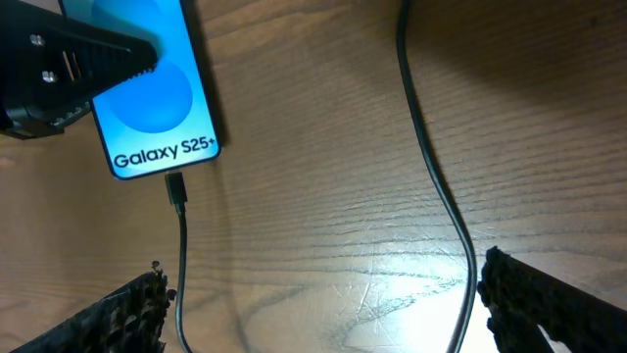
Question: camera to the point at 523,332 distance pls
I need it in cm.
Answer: ~8.0 centimetres.

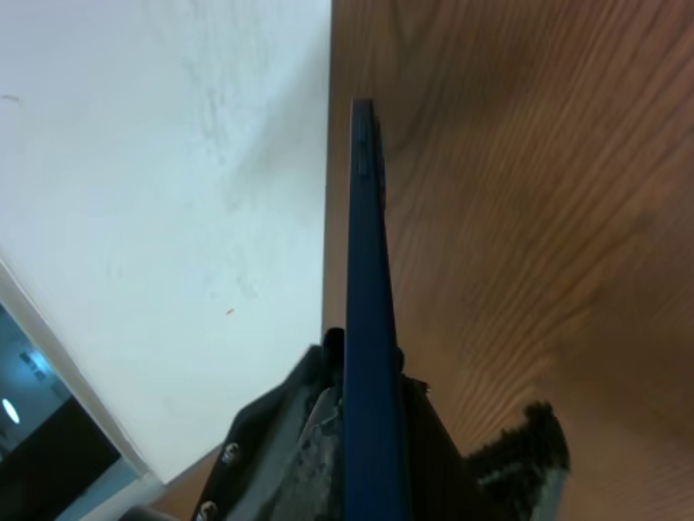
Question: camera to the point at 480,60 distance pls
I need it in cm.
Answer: ~36.4 centimetres.

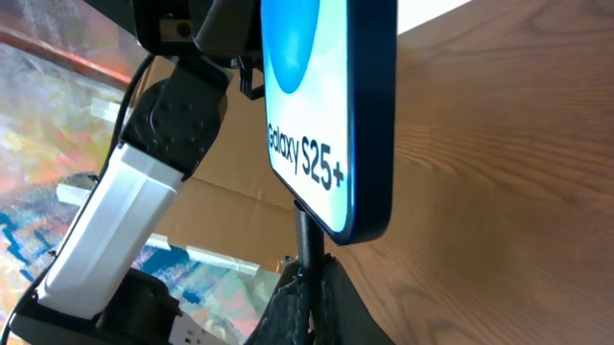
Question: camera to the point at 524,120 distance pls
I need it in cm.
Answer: ~41.0 centimetres.

